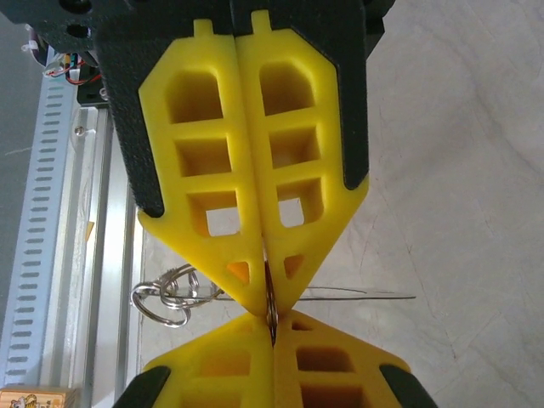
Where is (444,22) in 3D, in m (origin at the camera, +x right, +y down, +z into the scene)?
(0.201, -0.208, 0.376)

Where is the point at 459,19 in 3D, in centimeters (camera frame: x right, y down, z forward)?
(21.7, -21.0, 37.6)

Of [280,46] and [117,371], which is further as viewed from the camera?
[117,371]

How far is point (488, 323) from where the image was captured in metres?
0.293

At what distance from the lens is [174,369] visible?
6.3cm

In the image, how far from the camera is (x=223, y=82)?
0.204 ft

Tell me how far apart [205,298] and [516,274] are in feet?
0.935

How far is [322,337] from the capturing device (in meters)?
0.074

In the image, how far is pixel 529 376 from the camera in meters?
0.281

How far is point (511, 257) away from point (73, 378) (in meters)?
0.414

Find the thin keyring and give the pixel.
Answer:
(270, 299)

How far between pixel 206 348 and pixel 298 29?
2.63 inches

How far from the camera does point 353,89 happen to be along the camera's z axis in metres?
0.066

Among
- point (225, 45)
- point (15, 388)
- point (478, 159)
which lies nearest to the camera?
point (225, 45)

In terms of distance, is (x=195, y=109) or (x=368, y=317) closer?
(x=195, y=109)

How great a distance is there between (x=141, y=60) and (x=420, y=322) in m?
0.313

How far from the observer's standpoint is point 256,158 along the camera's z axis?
0.067 m

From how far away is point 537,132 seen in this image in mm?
337
